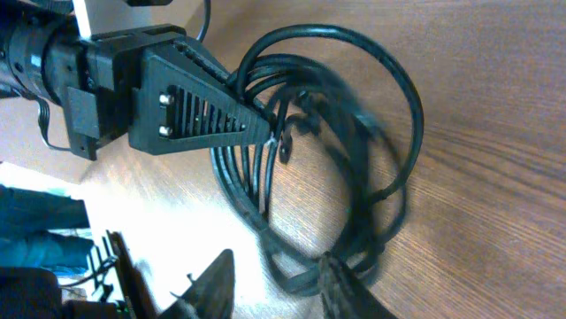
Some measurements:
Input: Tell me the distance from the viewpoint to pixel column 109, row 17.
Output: Maybe 16 cm.
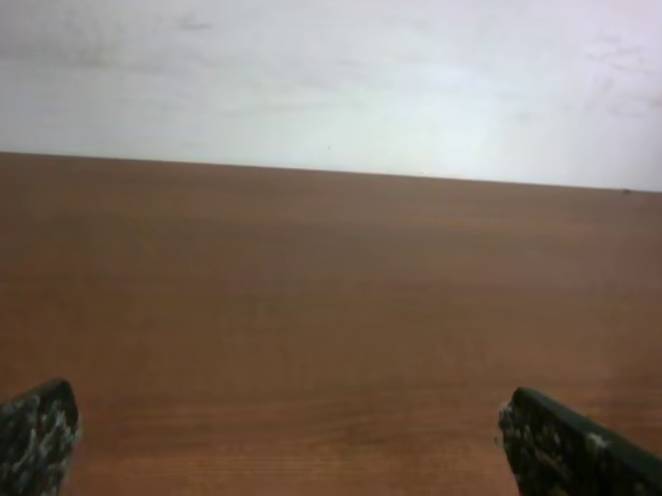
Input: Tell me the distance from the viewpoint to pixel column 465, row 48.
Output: Maybe 57 cm.
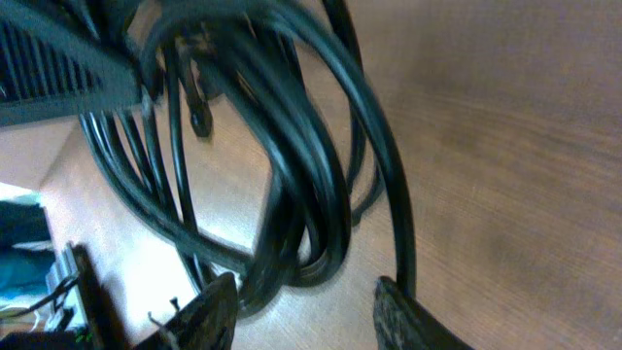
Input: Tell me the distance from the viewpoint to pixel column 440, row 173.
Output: Maybe 21 cm.
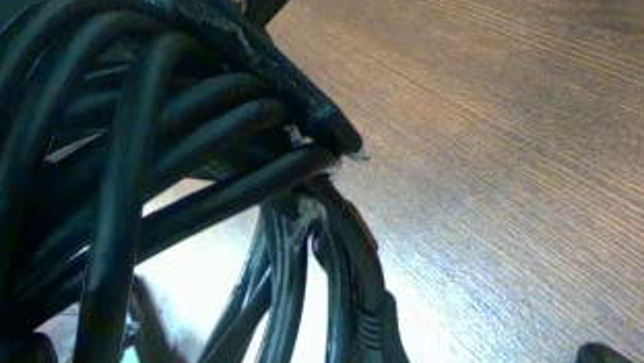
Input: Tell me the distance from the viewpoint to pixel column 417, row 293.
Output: Maybe 33 cm.
